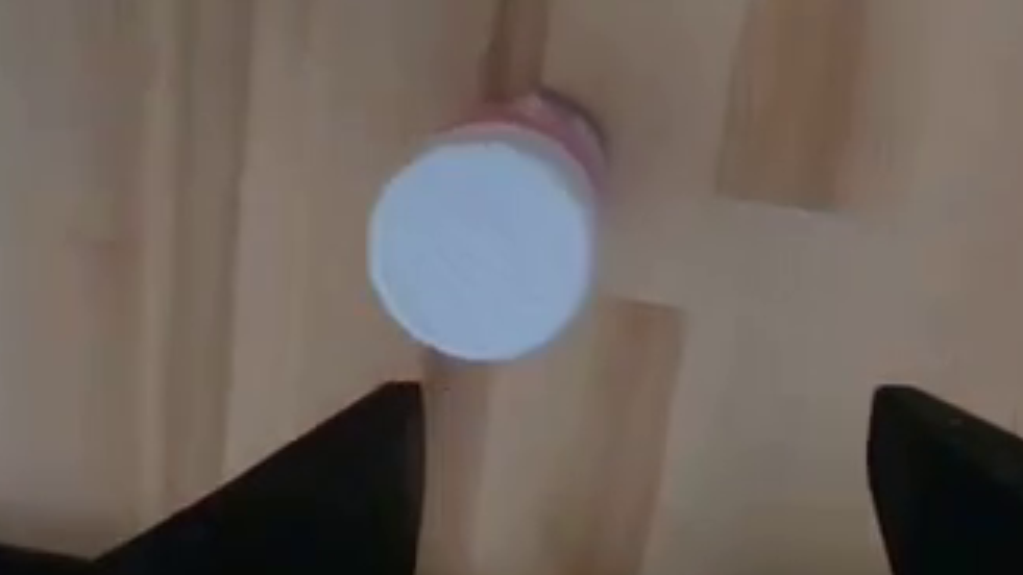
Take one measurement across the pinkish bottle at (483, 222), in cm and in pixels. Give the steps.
True size ≈ 3.7 cm
Edge pixels: (371, 213), (599, 233)
Size in the image = sqrt((599 - 371)^2 + (233 - 213)^2) = 229 px
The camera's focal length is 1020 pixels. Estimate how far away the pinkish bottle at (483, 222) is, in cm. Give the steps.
Distance from the camera = focal length * true size / size in the image = 1020 * 3.7 / 229 = 16.5 cm
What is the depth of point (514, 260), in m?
0.164
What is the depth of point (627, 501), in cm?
26.6
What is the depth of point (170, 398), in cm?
26.8
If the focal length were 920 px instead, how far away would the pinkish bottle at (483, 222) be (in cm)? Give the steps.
Distance from the camera = focal length * true size / size in the image = 920 * 3.7 / 229 = 14.9 cm
